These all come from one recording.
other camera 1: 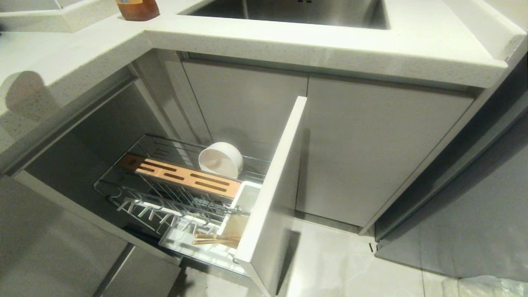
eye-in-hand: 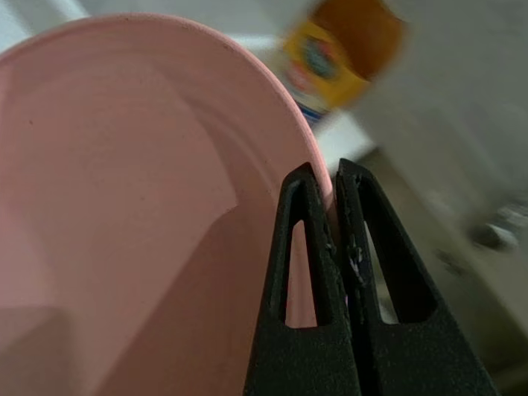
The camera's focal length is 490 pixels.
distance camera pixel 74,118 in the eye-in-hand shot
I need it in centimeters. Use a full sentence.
Pixel 74,118 in the eye-in-hand shot appears at a camera distance of 18.9 centimeters.

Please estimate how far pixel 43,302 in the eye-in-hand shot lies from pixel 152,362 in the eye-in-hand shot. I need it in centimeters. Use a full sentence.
In the real scene, pixel 43,302 in the eye-in-hand shot and pixel 152,362 in the eye-in-hand shot are separated by 5.2 centimeters, point to point.

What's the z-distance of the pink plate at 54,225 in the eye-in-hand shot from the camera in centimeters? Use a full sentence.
From where the picture was taken, the pink plate at 54,225 in the eye-in-hand shot is about 19.5 centimeters away.

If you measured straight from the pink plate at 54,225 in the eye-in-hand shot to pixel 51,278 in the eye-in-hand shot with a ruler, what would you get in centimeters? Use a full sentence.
The distance of the pink plate at 54,225 in the eye-in-hand shot from pixel 51,278 in the eye-in-hand shot is about 2.1 centimeters.

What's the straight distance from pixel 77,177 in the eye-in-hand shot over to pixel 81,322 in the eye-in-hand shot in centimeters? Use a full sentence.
The distance separating pixel 77,177 in the eye-in-hand shot and pixel 81,322 in the eye-in-hand shot is roughly 5.5 centimeters.

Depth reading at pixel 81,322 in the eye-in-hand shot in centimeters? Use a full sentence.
The z-distance from the camera to pixel 81,322 in the eye-in-hand shot is 17.9 centimeters.

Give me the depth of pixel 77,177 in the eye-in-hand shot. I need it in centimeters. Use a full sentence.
The distance from the camera to pixel 77,177 in the eye-in-hand shot is 19.4 centimeters.

